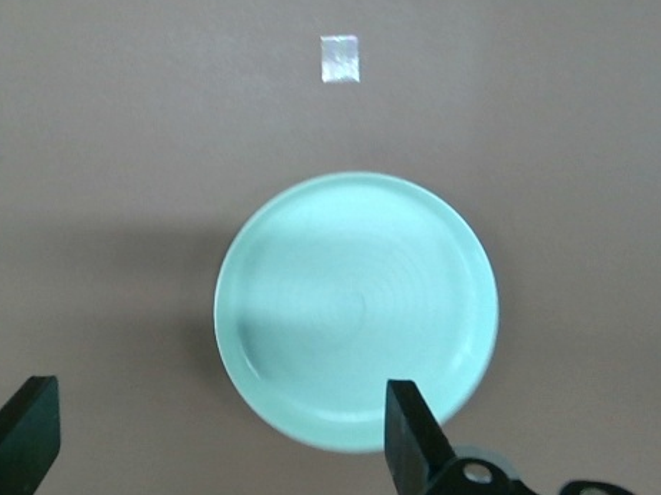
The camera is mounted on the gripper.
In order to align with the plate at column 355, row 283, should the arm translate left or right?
Right, I think.
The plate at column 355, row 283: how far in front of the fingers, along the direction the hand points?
Looks like 0.206 m.
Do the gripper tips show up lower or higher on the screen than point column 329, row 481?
The gripper tips are higher in the frame.
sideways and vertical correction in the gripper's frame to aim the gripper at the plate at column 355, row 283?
It's 0.075 m to the right and 0.024 m down.
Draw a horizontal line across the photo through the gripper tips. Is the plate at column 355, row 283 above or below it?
In the photo, the plate at column 355, row 283 is above the gripper tips.
